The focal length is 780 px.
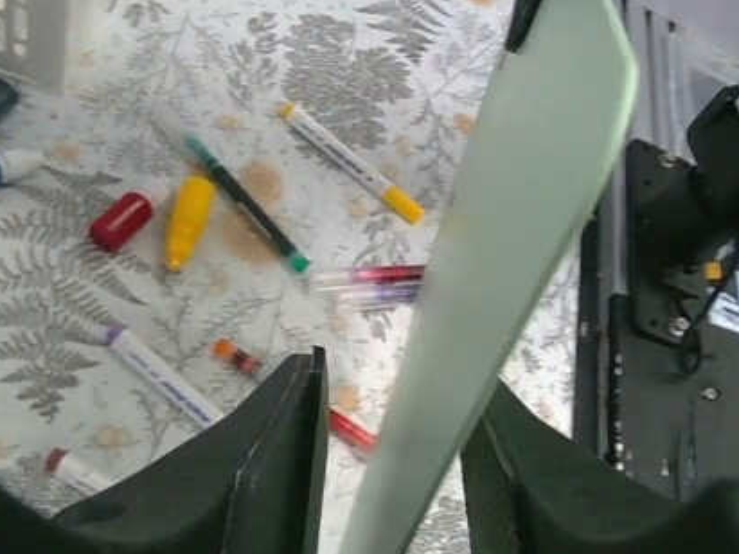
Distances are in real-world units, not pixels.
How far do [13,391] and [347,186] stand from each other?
249 millimetres

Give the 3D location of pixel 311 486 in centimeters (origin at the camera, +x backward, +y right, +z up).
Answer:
(-14.3, -1.0, -3.8)

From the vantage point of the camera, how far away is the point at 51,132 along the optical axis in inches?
18.67

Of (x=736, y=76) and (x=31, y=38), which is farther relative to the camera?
(x=736, y=76)

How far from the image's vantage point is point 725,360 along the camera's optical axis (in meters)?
0.579

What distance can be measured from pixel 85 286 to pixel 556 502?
1.304ft

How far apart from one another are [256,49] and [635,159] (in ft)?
1.076

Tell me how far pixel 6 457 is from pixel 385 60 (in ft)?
1.313

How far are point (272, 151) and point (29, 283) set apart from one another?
0.181 meters

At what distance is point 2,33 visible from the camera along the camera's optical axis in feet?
1.490

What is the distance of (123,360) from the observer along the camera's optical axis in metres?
0.420

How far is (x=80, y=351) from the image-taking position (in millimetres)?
415

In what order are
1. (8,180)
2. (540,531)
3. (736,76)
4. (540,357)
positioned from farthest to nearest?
(736,76) > (540,357) > (8,180) > (540,531)

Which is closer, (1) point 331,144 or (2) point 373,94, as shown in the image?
(1) point 331,144

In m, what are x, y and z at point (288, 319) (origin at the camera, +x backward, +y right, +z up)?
(-0.469, -0.048, -0.025)

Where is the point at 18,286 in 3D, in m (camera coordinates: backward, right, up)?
(-0.420, -0.187, -0.005)

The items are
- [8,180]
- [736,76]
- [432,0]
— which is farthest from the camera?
[736,76]

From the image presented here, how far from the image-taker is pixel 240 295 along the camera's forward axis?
18.32 inches

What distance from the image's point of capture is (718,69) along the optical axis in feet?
2.619

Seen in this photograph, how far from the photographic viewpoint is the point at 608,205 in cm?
62.1

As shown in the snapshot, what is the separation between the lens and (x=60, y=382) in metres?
0.403

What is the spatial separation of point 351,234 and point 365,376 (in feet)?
0.333

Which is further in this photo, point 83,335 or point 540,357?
point 540,357
